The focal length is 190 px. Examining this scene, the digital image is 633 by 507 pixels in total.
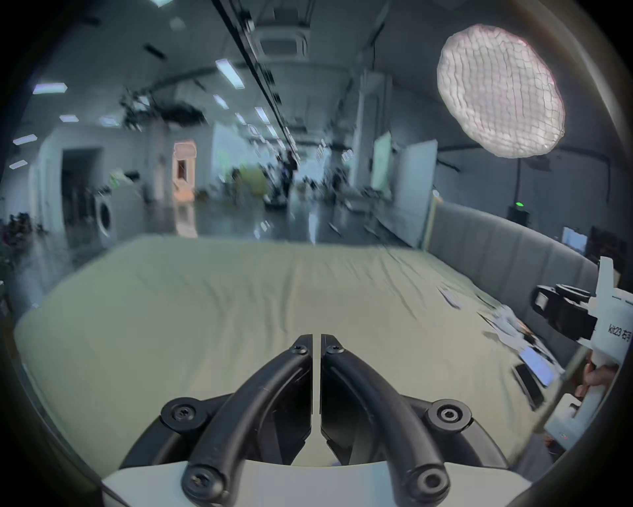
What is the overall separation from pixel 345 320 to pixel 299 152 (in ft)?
24.644

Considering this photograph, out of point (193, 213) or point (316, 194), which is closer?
point (193, 213)

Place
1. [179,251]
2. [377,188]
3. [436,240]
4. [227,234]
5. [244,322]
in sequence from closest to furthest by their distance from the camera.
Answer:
[244,322] < [179,251] < [436,240] < [227,234] < [377,188]

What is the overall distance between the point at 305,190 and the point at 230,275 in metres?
6.667

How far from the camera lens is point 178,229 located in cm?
279.9

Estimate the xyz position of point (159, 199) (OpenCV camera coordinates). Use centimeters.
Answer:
(-583.0, -204.4, 518.5)

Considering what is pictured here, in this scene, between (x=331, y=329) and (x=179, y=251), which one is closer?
(x=331, y=329)

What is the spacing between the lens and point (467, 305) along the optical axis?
552mm

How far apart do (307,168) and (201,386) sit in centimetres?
755.5

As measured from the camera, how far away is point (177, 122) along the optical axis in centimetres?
440.7

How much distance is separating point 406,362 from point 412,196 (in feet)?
10.259

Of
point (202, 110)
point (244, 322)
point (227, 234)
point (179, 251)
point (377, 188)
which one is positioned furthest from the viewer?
point (202, 110)

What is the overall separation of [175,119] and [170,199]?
3.030 m

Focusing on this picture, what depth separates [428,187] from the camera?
2370 mm

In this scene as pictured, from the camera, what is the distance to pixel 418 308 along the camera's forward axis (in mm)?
541

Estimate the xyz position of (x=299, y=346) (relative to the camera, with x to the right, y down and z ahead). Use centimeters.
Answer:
(-0.9, 4.7, 8.8)

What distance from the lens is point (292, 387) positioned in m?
0.069

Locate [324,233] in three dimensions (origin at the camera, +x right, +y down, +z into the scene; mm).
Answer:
(129, -360, 3249)

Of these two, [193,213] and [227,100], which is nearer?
[193,213]

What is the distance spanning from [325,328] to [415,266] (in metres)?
0.654

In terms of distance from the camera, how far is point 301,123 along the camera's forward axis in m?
6.234

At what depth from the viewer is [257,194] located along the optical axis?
5.984m

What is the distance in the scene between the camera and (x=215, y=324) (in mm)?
391
